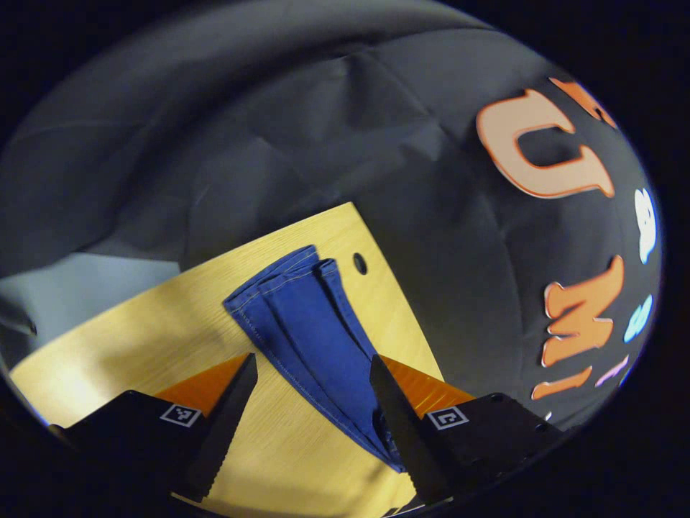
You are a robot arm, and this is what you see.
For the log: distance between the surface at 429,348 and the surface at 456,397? Approximately 73.0 centimetres.
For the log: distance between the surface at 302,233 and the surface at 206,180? Approximately 34.3 centimetres.
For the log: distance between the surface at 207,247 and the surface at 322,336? Approximately 50.3 centimetres.
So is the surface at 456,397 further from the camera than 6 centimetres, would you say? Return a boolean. True
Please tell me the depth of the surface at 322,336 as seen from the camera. It's about 33.4 centimetres away.
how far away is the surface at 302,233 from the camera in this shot The surface at 302,233 sits about 41.5 centimetres away.
